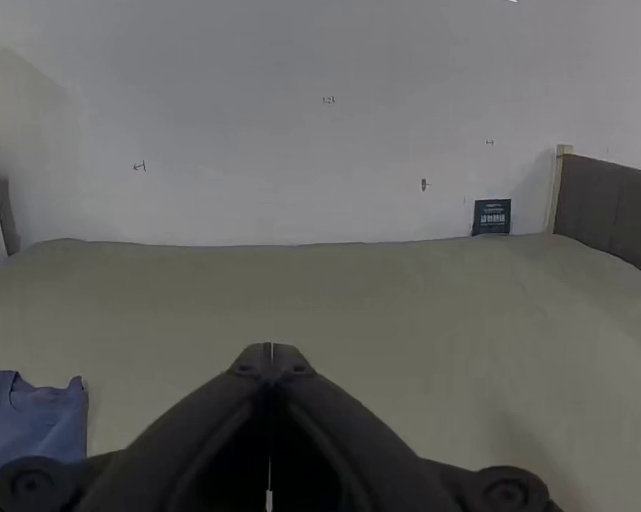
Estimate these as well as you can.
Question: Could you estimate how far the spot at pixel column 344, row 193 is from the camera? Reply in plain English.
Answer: Approximately 113.4 cm.

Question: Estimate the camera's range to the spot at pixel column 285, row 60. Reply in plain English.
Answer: 94.9 cm.

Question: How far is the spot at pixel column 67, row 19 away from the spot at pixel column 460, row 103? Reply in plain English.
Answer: That's roughly 143.3 cm.

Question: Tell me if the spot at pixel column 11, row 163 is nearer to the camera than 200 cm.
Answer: yes

